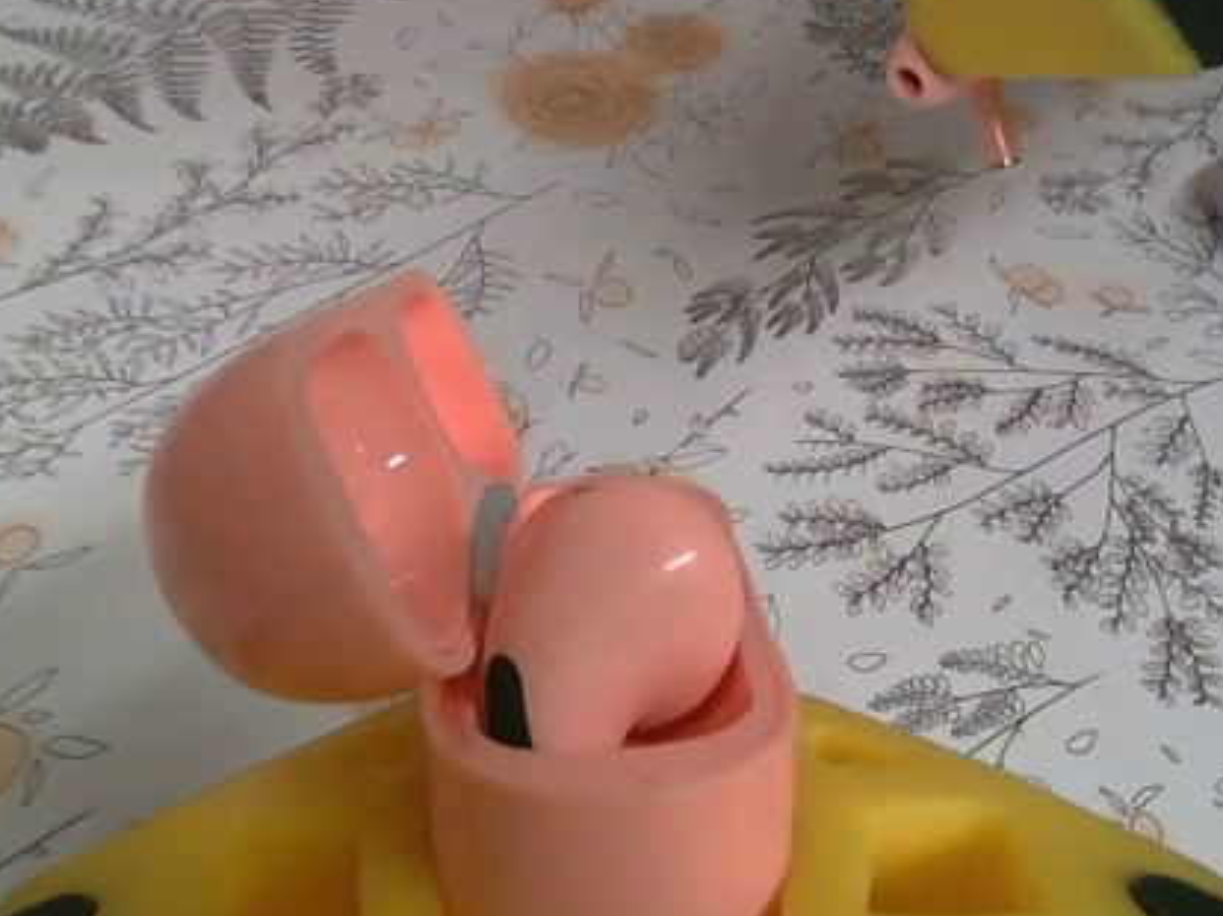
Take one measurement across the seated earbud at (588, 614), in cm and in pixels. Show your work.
Real size ≈ 1.4 cm
Opposite edges: (491, 614), (742, 614)
Size in pixels = 742 - 491 = 251 px
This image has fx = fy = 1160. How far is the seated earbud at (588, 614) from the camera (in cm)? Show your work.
Distance = focal length × real size / size in pixels = 1160 × 1.4 / 251 = 6.5 cm
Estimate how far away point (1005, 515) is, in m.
0.224
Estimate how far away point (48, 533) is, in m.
0.214
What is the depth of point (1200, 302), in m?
0.269
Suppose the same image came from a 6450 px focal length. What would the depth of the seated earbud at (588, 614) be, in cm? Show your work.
Distance = focal length × real size / size in pixels = 6450 × 1.4 / 251 = 36.0 cm
